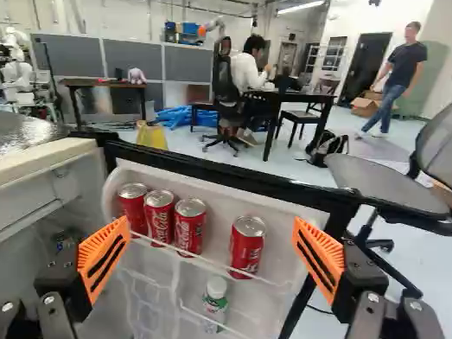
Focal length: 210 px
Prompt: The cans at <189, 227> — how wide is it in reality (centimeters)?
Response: 5.2 cm.

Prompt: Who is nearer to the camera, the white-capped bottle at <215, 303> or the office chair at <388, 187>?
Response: The white-capped bottle.

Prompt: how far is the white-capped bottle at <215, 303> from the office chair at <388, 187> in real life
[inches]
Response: 36.5 in.

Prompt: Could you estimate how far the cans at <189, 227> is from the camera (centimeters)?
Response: 35.1 cm.

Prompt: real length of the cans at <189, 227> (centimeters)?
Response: 9.6 cm.

